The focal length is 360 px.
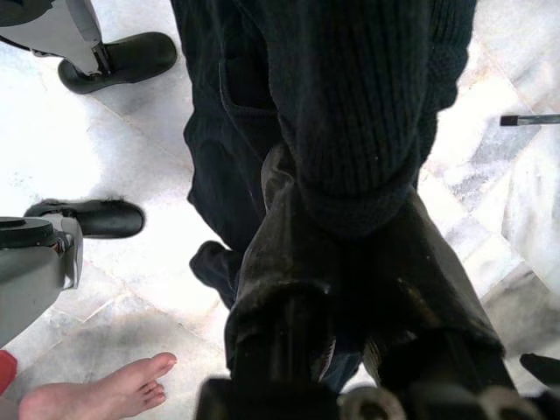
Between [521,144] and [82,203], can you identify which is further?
[521,144]

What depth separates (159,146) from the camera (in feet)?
2.04

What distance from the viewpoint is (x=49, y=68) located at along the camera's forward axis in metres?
0.56

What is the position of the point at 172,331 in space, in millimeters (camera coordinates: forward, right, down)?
(689, -214, 240)

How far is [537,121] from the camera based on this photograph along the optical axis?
2.354 ft

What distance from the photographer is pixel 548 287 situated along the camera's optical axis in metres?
0.90

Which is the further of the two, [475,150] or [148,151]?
[475,150]

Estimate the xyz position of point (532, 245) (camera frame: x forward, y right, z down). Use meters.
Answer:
(0.856, 0.605, 0.091)

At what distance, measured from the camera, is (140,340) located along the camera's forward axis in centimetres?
67.6

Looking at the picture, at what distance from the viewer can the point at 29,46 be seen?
0.35 metres

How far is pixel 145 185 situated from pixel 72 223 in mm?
209

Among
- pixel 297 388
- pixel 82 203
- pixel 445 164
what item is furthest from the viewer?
pixel 445 164

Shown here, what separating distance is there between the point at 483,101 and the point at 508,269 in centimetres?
40.7

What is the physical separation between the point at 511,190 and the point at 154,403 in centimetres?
88.1

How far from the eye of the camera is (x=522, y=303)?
2.914 ft

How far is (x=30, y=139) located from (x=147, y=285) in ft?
1.03

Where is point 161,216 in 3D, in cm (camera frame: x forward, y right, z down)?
(64.3, -22.0, 1.6)

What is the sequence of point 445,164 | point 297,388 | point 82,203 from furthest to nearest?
1. point 445,164
2. point 82,203
3. point 297,388

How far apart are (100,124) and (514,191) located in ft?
2.87

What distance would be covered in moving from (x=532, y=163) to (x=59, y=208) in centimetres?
96.5

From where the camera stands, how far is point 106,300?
25.47 inches

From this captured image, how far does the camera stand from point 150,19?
1.929 ft
